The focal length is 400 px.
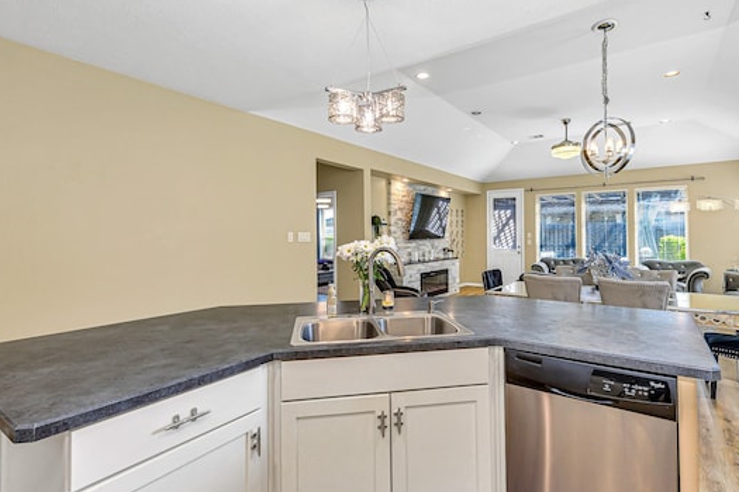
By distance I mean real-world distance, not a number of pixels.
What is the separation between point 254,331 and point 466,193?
841 centimetres

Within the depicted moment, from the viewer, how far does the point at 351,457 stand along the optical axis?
1.52m

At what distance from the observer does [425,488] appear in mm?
1579

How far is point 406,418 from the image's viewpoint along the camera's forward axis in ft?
5.10

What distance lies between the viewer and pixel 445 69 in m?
4.03

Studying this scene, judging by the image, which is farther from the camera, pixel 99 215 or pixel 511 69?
pixel 511 69

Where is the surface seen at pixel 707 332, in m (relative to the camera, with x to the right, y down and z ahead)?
(2.79, 0.71, 3.17)

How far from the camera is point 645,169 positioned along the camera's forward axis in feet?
25.5

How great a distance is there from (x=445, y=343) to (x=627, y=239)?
26.7 feet

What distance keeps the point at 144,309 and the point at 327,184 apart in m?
3.43

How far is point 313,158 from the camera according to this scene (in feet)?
15.6

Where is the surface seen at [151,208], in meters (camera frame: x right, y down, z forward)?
(-1.76, -0.30, 3.34)

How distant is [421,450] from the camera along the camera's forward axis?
157 centimetres

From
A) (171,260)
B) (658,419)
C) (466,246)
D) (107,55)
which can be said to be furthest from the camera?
(466,246)

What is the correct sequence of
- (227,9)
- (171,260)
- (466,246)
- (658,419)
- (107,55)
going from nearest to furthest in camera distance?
(658,419), (227,9), (107,55), (171,260), (466,246)

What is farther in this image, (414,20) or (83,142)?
(83,142)

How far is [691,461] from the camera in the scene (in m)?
1.21

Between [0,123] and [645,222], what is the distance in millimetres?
9448

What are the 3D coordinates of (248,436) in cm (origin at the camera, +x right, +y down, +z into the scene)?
(-41, 65, 138)

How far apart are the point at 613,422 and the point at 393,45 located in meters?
2.50

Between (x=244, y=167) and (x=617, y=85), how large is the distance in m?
4.18

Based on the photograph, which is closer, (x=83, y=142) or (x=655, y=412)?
(x=655, y=412)

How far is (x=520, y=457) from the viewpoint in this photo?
61.0 inches
